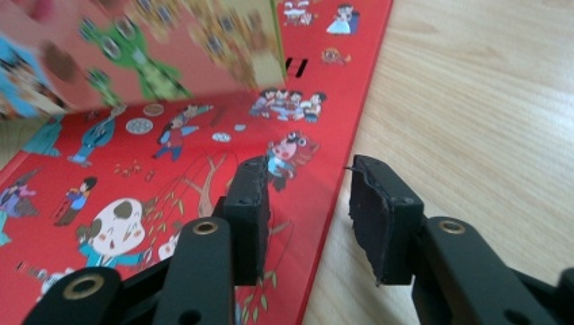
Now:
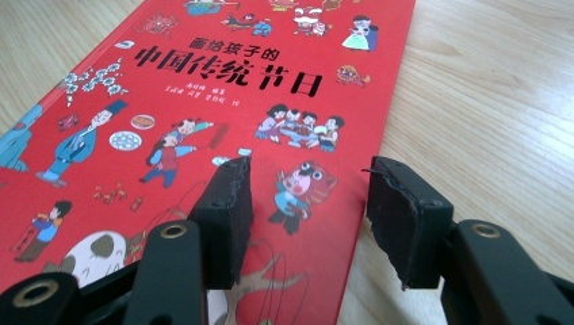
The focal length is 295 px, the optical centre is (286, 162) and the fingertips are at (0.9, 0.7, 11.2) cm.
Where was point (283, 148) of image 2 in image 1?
[273, 122]
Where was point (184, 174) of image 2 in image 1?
[189, 149]
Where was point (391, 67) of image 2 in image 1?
[371, 46]
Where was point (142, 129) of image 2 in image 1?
[153, 115]
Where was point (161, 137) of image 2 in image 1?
[169, 121]
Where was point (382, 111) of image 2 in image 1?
[361, 86]
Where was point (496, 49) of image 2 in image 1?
[472, 24]
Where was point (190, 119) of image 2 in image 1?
[193, 104]
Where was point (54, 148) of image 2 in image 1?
[81, 136]
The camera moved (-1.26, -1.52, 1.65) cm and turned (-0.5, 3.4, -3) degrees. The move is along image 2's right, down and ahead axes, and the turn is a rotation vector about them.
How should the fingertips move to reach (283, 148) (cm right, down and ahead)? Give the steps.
Same point in image 1: (273, 122)
Lens distortion: small
Corrected for the turn = (273, 122) rotated by (0.5, -3.4, 3) degrees = (258, 118)
Disparity in y = 118 − 148 = -30 px
Pixels from centre = 118 − 162 = -44 px
Depth = (focal length × move down − pixels from centre × move ahead) ÷ disparity = (295 × (-1.52) − (-44) × 1.65) ÷ (-30) = (-448.4 − (-72.6)) ÷ (-30) = -375.8 ÷ (-30) = 12.5 cm
Right of the camera = (x − centre x) × depth ÷ focal length = (283 − 286) × 12.5 ÷ 295 = -0.1 cm
Down from the camera = (y − centre y) × depth ÷ focal length = (148 − 162) × 12.5 ÷ 295 = -0.6 cm
Offset = (right, down, depth) − fingertips = (-0.1, -0.6, 12.5) − (0.9, 0.7, 11.2) = (-1.0, -1.3, 1.3) cm
Is that point where the fingertips would close? no
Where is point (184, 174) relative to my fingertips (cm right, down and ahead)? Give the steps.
Same point in image 1: (189, 149)
Lens distortion: small
Corrected for the turn = (189, 149) rotated by (0.5, -3.4, 3) degrees = (170, 140)
Disparity in y = 140 − 174 = -34 px
Pixels from centre = 140 − 162 = -22 px
Depth = (focal length × move down − pixels from centre × move ahead) ÷ disparity = (295 × (-1.52) − (-22) × 1.65) ÷ (-34) = (-448.4 − (-36.3)) ÷ (-34) = -412.1 ÷ (-34) = 12.1 cm
Right of the camera = (x − centre x) × depth ÷ focal length = (184 − 286) × 12.1 ÷ 295 = -4.2 cm
Down from the camera = (y − centre y) × depth ÷ focal length = (174 − 162) × 12.1 ÷ 295 = 0.5 cm
Offset = (right, down, depth) − fingertips = (-4.2, 0.5, 12.1) − (0.9, 0.7, 11.2) = (-5.1, -0.2, 0.9) cm
Is that point where the fingertips would close? no
